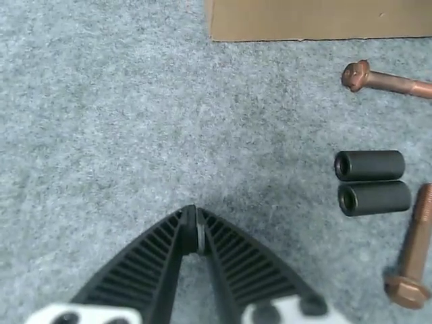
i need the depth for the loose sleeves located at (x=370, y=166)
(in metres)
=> 0.173
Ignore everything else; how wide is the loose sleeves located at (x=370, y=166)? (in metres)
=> 0.017
